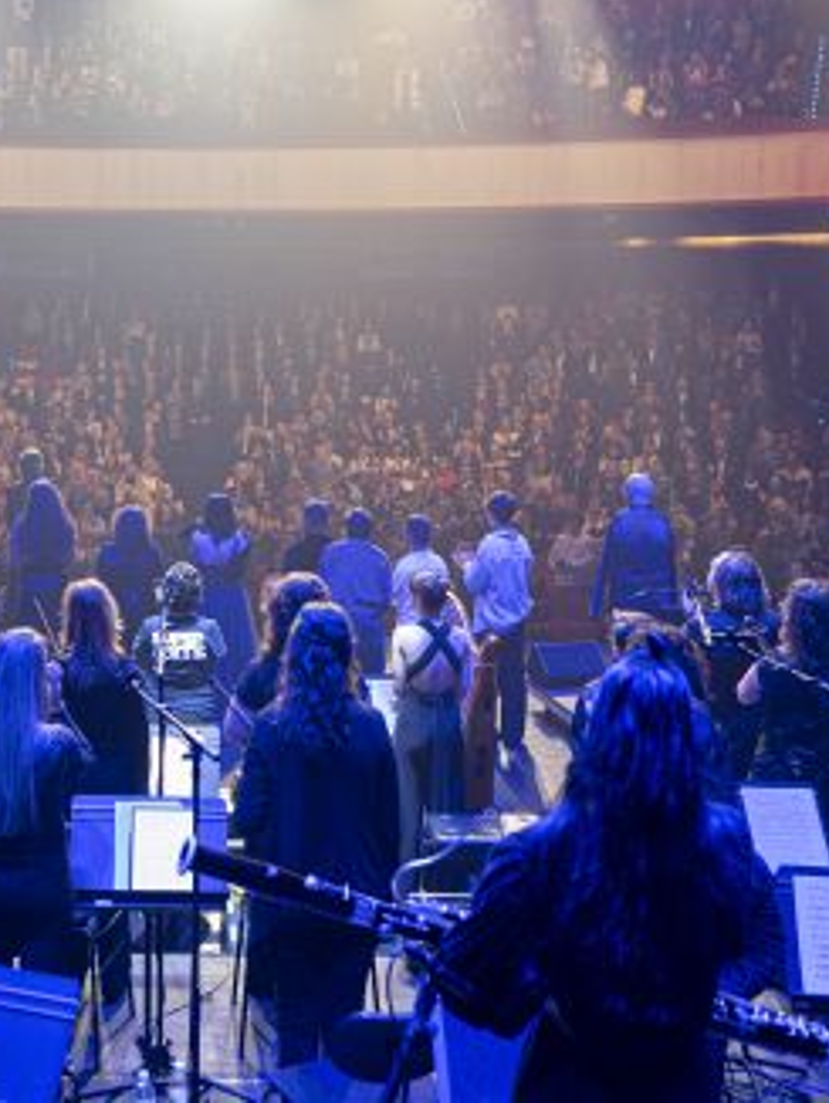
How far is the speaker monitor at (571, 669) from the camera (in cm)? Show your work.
Edge pixels: (527, 662), (607, 661)
Real size ≈ 40.8 cm
Apparent size = √((607 - 527)² + (662 - 661)²) = 80 px
Focal length ≈ 1890 px
Depth = focal length × real size / apparent size = 1890 × 40.8 / 80 = 963.9 cm
